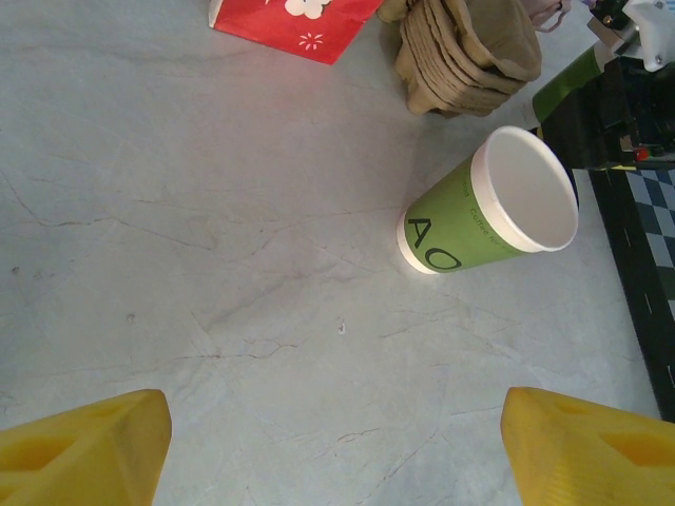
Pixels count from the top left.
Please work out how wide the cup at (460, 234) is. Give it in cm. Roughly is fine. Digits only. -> 7
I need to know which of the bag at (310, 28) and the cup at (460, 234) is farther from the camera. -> bag
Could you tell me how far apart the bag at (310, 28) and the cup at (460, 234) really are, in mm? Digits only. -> 201
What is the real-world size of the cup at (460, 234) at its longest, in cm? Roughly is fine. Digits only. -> 12
